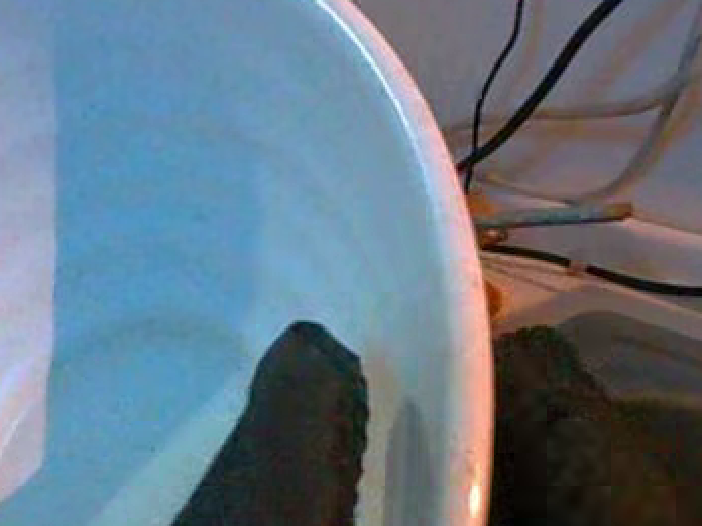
[INFO] pixel of the bowl: (13,345)
